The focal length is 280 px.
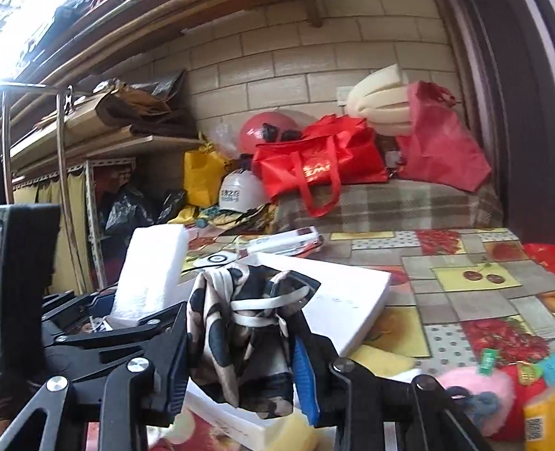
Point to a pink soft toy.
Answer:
(481,387)

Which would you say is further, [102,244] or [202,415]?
[102,244]

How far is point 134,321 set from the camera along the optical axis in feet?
0.61

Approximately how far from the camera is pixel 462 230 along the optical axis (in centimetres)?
57.6

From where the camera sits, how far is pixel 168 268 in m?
0.21

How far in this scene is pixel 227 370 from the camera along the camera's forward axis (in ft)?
0.27

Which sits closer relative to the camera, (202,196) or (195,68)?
(202,196)

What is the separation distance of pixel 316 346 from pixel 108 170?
125.8 centimetres

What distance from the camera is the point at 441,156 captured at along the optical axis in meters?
0.69

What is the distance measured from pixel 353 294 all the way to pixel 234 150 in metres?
0.81

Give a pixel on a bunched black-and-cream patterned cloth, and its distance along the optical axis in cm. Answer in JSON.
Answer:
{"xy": [244, 341], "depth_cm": 9.3}

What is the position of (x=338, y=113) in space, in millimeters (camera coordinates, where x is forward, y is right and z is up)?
(1076, 257, 453)

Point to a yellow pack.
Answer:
(549, 432)

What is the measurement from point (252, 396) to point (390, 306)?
0.32 metres

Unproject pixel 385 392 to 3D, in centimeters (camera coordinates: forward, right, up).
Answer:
(7.0, 3.4, -4.9)

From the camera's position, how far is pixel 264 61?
1102 mm

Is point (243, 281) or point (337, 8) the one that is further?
point (337, 8)

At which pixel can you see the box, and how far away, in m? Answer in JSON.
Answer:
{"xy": [340, 295], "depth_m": 0.400}

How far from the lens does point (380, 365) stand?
0.685ft

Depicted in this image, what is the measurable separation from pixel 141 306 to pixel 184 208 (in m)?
0.92

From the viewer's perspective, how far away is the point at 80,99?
79.2 cm
